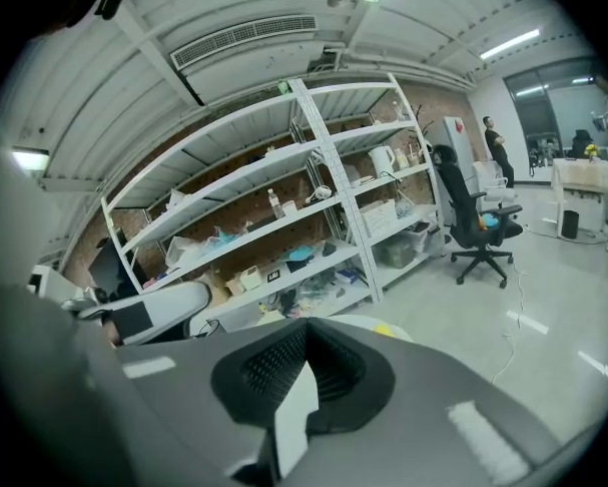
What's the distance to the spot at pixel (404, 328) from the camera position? Looking through the camera, the spot at pixel (404, 328) is about 902 millimeters away.
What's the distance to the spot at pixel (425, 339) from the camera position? Looking through the camera, the spot at pixel (425, 339) is about 739 millimeters away.
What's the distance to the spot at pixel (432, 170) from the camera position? Looking through the camera, the spot at pixel (432, 170) is about 1086 millimeters away.
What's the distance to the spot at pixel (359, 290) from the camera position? Looking through the camera, the spot at pixel (359, 290) is about 1286 millimeters away.
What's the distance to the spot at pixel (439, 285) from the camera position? Looking through the camera, the spot at pixel (439, 285) is about 1050 millimeters away.
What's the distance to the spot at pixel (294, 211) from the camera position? Looking through the camera, the spot at pixel (294, 211) is about 1039 millimeters away.
